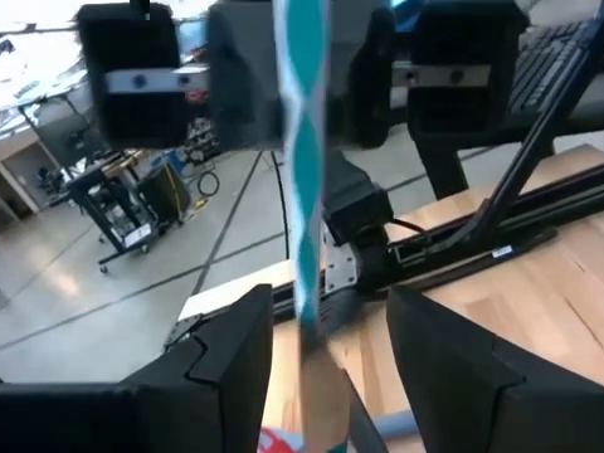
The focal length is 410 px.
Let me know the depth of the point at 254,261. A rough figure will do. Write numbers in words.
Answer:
Two hundred ninety centimetres
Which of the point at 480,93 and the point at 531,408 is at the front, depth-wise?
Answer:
The point at 531,408
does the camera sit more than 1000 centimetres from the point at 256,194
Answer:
No
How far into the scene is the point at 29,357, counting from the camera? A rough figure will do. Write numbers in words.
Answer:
Three hundred twenty-five centimetres
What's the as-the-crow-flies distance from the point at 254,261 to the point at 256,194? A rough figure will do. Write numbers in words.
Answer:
One hundred thirty-nine centimetres
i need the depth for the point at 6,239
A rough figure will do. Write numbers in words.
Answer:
Five hundred ninety-four centimetres
